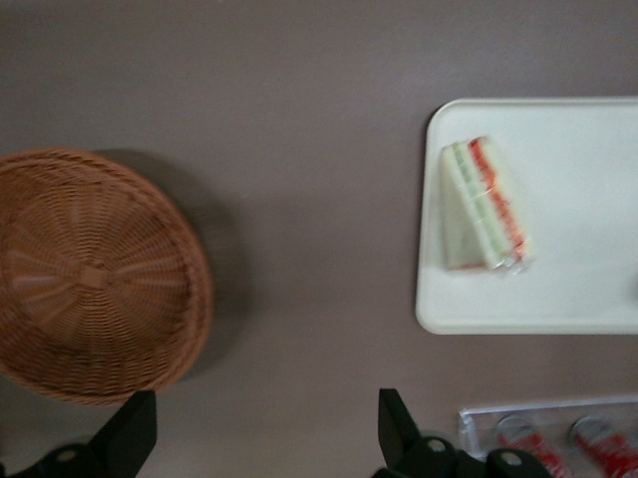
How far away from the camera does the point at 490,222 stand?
13.37 inches

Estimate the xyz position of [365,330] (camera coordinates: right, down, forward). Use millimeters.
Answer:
(53, 104, 466)

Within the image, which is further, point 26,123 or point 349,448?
point 349,448

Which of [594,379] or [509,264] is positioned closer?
[509,264]

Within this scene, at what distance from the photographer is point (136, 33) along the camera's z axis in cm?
39.6

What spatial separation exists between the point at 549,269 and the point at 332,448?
352 mm

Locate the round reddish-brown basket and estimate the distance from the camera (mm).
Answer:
(90, 279), 448 mm

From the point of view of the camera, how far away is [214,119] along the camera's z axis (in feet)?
1.358

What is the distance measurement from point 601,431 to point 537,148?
350 millimetres

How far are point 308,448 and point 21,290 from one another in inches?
15.77

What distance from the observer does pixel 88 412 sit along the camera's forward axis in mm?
499

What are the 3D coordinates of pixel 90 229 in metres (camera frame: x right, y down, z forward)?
(-0.262, -0.017, 0.434)

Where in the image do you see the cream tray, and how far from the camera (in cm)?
(577, 290), 45.1 cm

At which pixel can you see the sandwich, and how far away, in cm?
(483, 210), 35.0 cm

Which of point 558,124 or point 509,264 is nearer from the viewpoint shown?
point 509,264

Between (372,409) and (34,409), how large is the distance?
1.435ft

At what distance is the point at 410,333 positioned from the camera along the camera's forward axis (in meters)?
0.466

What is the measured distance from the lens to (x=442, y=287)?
45.2 centimetres

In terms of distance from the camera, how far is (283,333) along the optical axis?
469 millimetres

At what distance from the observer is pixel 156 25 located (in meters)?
0.394
